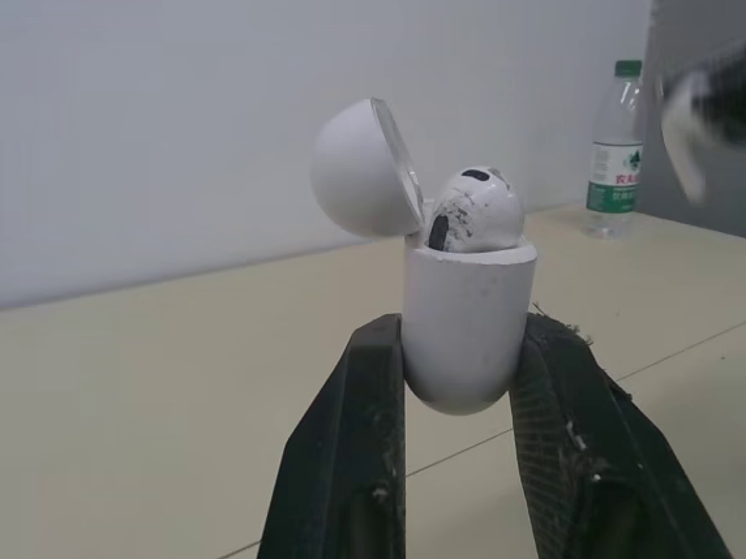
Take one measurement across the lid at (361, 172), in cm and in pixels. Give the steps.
Real size ≈ 1.9 cm
Opposite edges: (341, 113), (383, 236)
Size in pixels = √((383 - 341)² + (236 - 113)²) = 130 px
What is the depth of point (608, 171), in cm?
65.5
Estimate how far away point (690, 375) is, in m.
0.371
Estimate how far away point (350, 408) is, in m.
0.068
